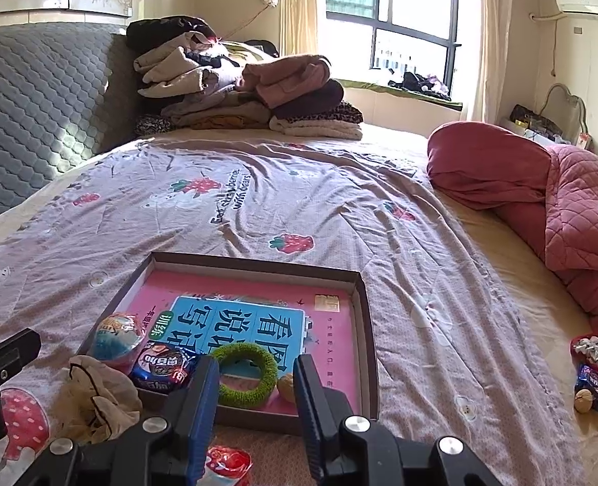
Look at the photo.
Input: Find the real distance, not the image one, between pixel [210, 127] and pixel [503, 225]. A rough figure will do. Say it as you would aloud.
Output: One hundred sixteen centimetres
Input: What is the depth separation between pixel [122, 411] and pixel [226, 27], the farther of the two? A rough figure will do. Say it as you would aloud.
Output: Two hundred four centimetres
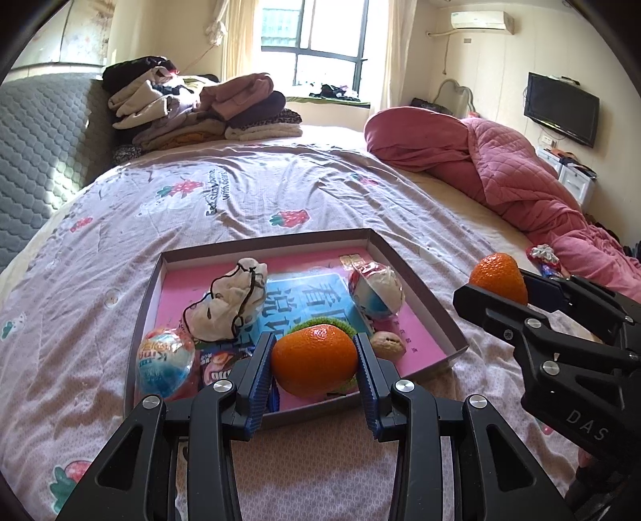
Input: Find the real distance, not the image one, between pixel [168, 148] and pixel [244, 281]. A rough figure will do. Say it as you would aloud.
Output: One hundred sixteen centimetres
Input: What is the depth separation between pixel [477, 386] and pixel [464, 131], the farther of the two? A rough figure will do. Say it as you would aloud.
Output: Forty-eight centimetres
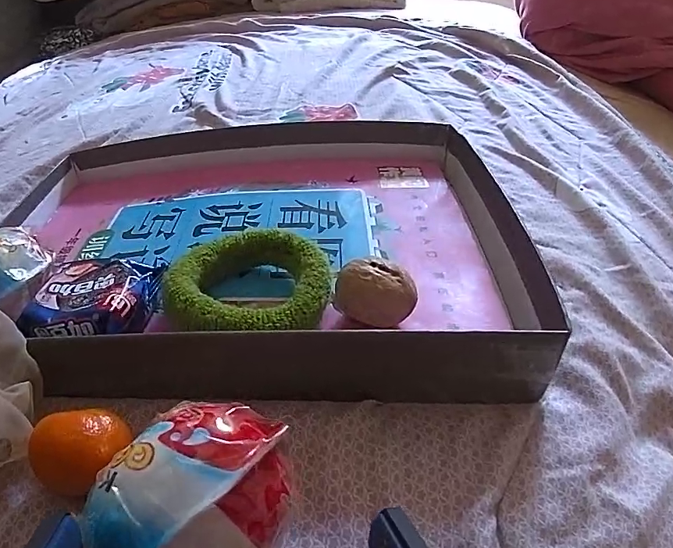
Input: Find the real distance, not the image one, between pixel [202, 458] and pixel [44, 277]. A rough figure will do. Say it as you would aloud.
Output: Seventeen centimetres
